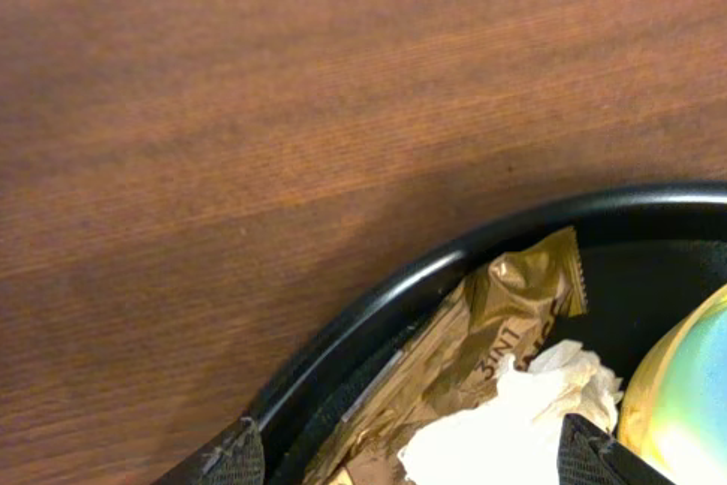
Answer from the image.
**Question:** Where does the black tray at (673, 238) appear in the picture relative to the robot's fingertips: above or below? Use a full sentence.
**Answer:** The black tray at (673, 238) appears above the robot's fingertips in the picture.

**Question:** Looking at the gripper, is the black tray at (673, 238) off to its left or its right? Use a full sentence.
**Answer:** With the gripper as reference, the black tray at (673, 238) sits to the right.

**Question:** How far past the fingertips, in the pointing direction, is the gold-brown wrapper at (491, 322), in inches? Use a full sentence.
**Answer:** The axial distance from the jaws to the gold-brown wrapper at (491, 322) is 2.4 in.

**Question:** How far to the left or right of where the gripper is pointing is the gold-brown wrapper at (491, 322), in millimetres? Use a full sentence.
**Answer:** Compared with the fingertips, the gold-brown wrapper at (491, 322) sits off to the side by 25 mm to the right.

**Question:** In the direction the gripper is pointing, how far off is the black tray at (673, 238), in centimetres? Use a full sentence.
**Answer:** The fingertips would draw even with the black tray at (673, 238) after a forward move of 9.7 cm.

